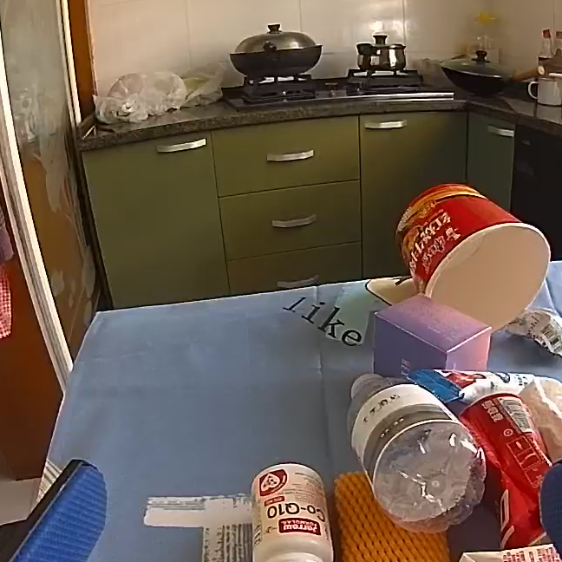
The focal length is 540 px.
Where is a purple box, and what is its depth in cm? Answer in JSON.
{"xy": [418, 334], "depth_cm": 39.4}
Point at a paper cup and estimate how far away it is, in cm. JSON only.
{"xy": [472, 256], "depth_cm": 45.2}
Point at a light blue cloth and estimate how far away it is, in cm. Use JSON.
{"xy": [182, 401], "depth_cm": 45.8}
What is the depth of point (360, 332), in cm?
53.5
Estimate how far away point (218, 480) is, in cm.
37.9
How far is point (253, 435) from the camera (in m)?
0.418
